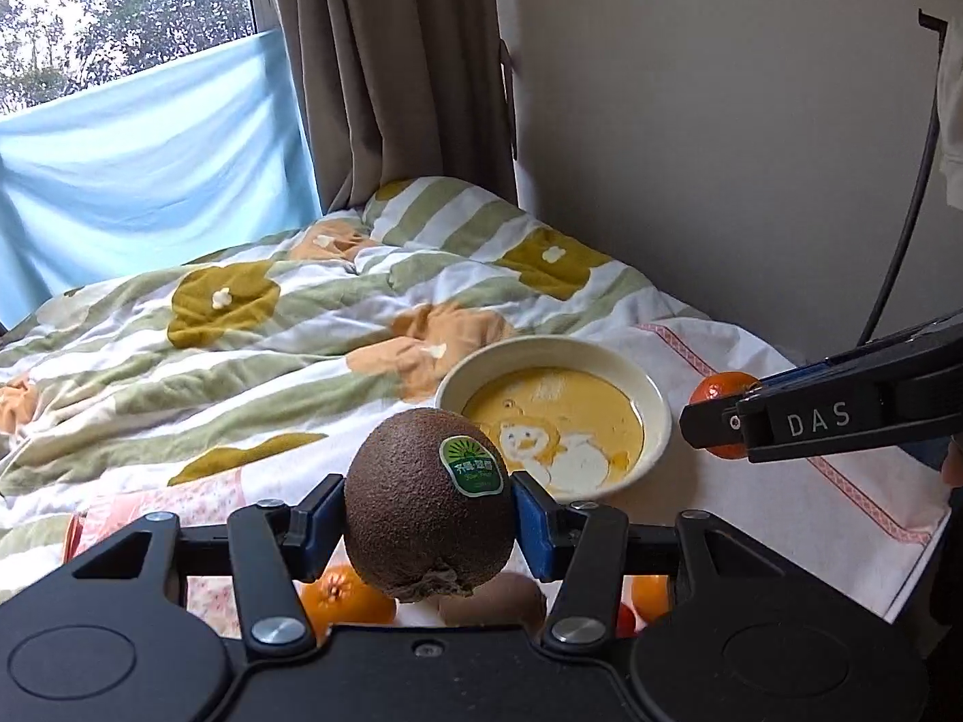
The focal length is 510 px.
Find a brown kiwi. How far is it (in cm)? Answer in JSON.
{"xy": [419, 537], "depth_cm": 11.9}
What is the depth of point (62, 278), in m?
1.254
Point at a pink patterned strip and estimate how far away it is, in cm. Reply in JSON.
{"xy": [850, 491], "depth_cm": 32.0}
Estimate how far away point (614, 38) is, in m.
0.927
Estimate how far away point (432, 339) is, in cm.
86.4
